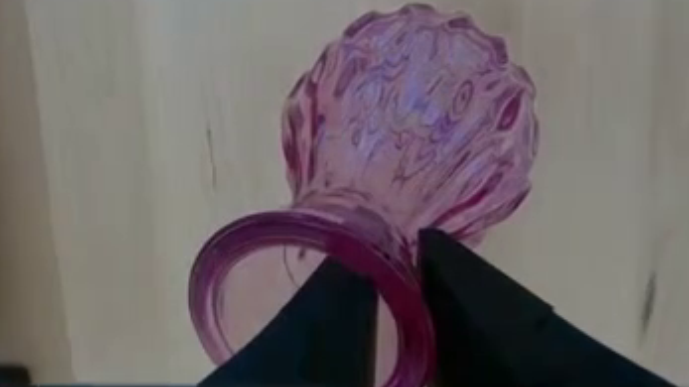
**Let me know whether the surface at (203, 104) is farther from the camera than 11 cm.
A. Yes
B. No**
A.

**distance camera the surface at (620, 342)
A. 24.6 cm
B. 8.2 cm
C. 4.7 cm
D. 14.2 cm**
A.

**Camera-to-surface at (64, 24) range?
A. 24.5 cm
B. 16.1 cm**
A.

